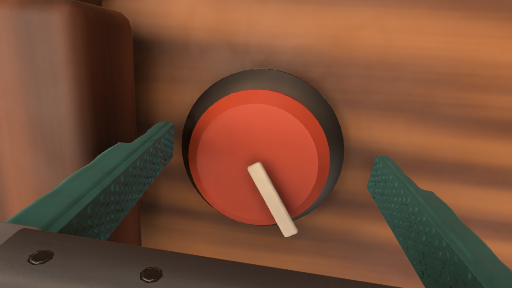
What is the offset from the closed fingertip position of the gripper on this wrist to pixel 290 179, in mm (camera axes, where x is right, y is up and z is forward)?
(12, -15, 2)

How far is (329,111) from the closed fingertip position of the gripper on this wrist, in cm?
5.1

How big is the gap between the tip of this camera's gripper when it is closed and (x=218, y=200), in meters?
0.049

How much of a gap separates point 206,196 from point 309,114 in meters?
0.091

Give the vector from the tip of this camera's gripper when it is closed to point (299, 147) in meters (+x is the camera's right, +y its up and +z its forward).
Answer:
(0.017, 0.006, -0.005)

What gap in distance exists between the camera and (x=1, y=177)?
0.558ft

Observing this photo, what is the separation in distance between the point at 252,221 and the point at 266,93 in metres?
0.089

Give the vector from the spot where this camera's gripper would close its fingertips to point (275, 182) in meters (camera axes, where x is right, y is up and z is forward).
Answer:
(0.002, -0.018, 0.003)

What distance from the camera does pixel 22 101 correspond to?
157 millimetres

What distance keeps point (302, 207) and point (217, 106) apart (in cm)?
8.9

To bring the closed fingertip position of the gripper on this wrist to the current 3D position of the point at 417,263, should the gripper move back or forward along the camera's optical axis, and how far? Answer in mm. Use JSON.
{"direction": "back", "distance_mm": 72}

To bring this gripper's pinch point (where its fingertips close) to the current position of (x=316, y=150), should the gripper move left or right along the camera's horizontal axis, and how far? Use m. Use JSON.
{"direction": "right", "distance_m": 0.028}

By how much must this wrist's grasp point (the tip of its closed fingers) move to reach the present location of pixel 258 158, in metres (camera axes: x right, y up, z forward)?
(-0.009, -0.002, 0.000)

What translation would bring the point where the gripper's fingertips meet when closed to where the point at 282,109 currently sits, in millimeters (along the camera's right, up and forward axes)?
(6, 29, -10)

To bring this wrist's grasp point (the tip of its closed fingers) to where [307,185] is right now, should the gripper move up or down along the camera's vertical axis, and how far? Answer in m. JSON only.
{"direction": "down", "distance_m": 0.019}

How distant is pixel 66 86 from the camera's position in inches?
6.01

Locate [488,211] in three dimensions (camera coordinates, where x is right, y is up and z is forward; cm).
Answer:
(17.1, -5.0, 23.5)

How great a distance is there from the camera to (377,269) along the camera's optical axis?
0.258 metres

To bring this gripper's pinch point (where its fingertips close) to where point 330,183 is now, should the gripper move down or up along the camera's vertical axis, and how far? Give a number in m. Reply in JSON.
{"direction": "down", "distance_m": 0.021}

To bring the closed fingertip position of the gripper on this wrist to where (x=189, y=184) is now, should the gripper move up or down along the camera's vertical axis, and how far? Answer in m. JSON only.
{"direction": "down", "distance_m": 0.025}
